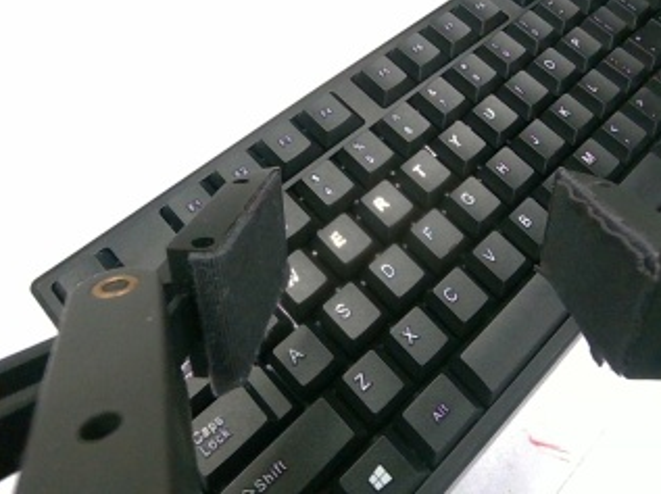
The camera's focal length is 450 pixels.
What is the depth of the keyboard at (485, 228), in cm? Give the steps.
Real size ≈ 13.0 cm
Edges: (367, 57), (567, 347)
Size in the image = sqrt((567 - 367)^2 + (347 - 57)^2) = 352 px
Depth = focal length * real size / size in the image = 450 * 13.0 / 352 = 16.6 cm
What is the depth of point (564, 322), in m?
0.145
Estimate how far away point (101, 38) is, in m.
0.199
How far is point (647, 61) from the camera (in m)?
0.188
